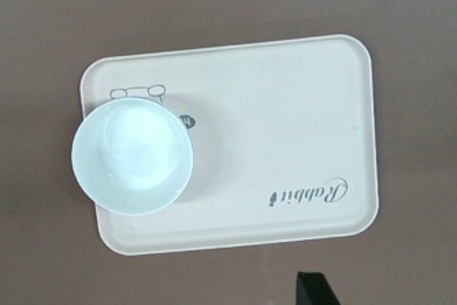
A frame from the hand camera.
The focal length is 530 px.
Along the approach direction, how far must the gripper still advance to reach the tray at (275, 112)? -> About 40.4 centimeters, forward only.
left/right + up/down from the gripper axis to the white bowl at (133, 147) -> Move the gripper 3.5 centimeters left and 3.9 centimeters down.
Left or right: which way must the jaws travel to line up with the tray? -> It's right for the tray.
